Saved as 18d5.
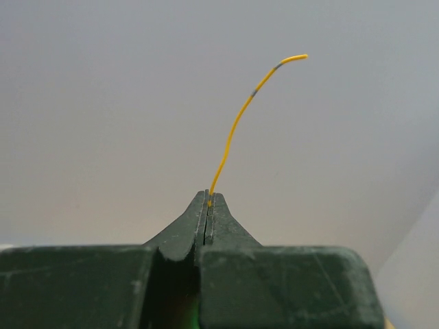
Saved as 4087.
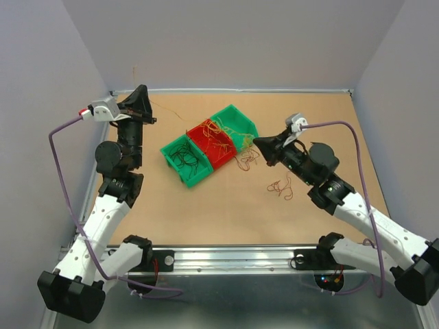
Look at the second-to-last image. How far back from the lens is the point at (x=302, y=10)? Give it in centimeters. 52.3
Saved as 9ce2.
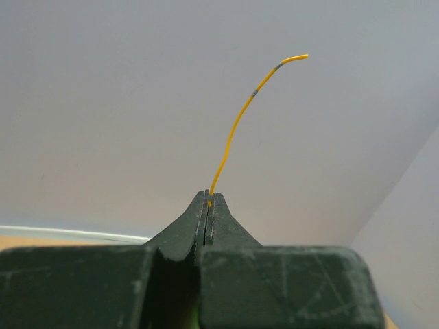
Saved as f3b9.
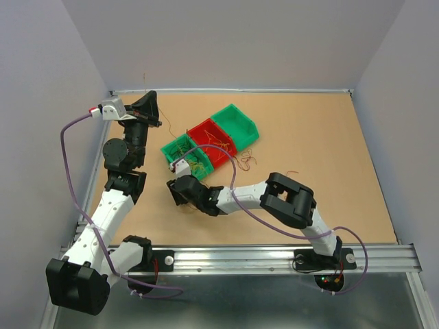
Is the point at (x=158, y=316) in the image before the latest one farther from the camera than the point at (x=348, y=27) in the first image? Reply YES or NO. NO
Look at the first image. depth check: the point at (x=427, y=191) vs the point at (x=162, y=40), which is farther point at (x=427, y=191)
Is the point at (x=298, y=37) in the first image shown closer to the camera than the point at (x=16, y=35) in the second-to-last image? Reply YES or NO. NO
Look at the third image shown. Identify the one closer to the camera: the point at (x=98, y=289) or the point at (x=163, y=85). point at (x=98, y=289)
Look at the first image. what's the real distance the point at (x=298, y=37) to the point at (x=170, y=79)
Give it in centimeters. 27.4
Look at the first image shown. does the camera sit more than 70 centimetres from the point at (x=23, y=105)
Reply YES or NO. NO
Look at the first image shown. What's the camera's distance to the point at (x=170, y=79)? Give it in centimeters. 53.6
